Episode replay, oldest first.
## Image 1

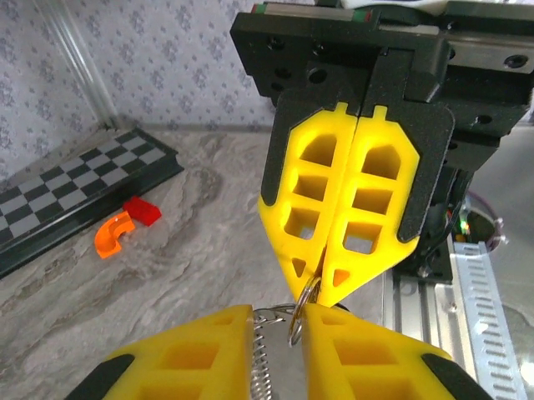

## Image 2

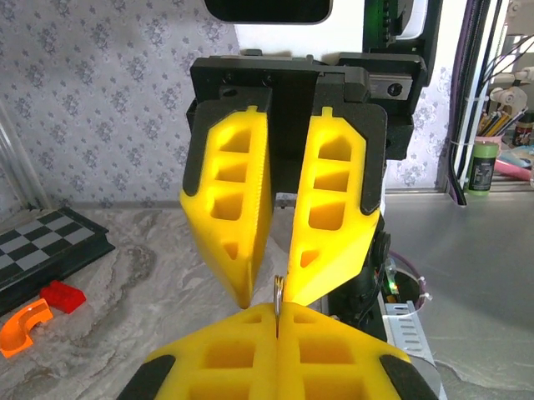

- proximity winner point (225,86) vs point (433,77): Point (225,86)
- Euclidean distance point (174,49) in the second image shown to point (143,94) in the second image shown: 0.118 m
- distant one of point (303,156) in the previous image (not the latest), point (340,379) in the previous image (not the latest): Point (303,156) in the previous image (not the latest)
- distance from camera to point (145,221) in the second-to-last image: 0.545 m
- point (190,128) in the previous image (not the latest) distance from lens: 0.871 m
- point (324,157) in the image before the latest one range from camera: 0.113 m
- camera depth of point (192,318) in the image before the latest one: 0.409 m
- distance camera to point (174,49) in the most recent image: 0.648 m
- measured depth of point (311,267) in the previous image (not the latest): 0.103 m
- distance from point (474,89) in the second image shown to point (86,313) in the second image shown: 0.754 m
